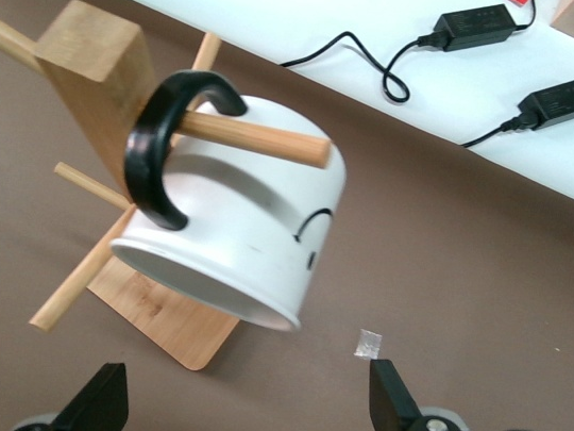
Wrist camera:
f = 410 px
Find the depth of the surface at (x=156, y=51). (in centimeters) 53.1
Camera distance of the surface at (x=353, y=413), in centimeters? 41.3
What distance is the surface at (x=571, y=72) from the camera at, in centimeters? 61.3
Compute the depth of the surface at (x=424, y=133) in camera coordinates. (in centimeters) 53.7
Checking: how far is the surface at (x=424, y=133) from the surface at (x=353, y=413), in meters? 0.347
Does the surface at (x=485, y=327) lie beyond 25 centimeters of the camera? Yep
